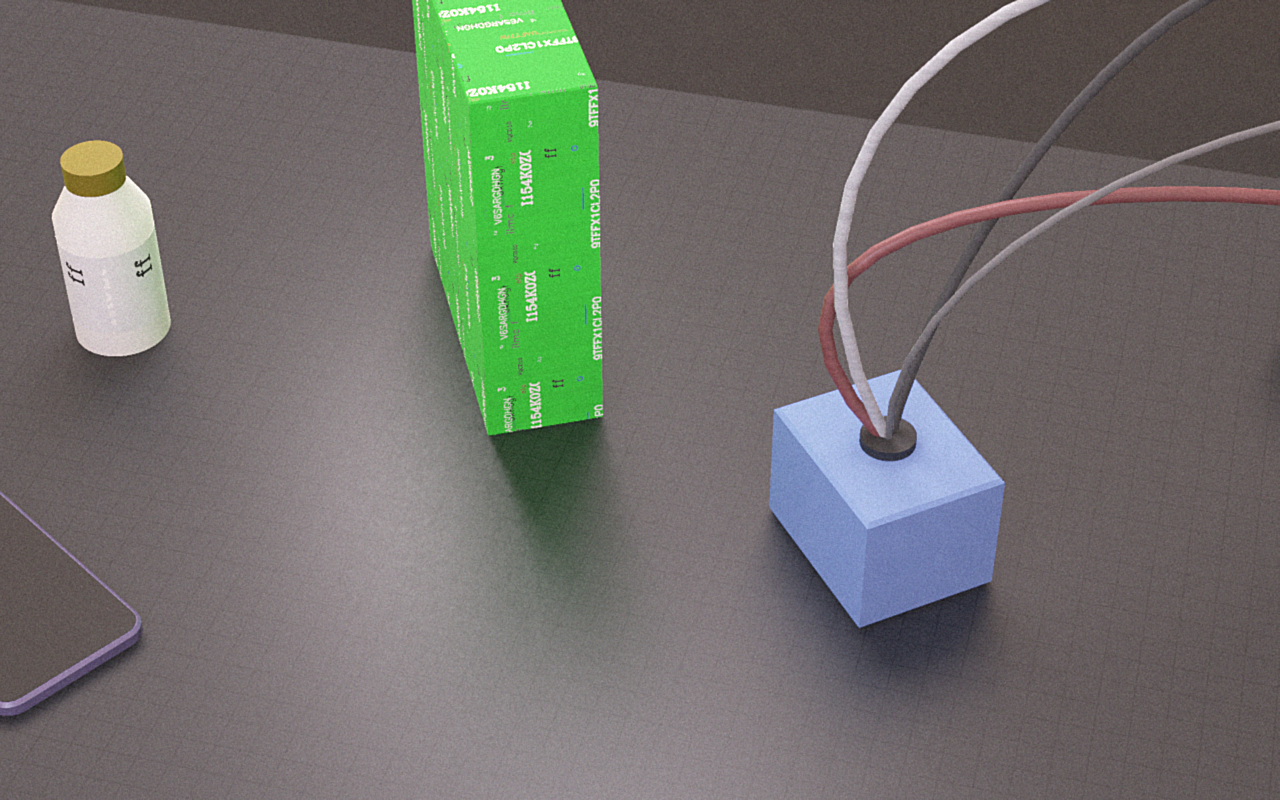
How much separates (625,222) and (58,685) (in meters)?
0.42

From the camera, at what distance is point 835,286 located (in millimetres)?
988

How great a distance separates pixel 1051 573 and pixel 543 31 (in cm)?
33.9

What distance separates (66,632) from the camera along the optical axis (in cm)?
102.3

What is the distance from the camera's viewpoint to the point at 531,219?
1.06m

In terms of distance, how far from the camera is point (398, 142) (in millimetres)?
1326

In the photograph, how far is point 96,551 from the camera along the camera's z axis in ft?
3.52

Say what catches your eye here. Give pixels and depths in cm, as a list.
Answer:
- box (515, 203): 104.8 cm

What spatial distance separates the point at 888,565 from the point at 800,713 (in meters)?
0.08

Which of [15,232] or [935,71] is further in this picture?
[15,232]

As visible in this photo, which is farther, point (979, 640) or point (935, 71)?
point (979, 640)

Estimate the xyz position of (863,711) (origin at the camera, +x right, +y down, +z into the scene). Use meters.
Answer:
(0.096, 0.134, 0.998)

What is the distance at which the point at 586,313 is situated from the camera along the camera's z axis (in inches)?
43.26

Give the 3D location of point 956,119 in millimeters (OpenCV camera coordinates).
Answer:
(355, -315, 2597)

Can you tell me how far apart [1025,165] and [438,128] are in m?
0.30

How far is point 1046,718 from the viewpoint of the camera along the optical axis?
994mm

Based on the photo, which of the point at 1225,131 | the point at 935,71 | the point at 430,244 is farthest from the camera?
the point at 1225,131

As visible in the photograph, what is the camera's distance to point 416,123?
134.1 centimetres
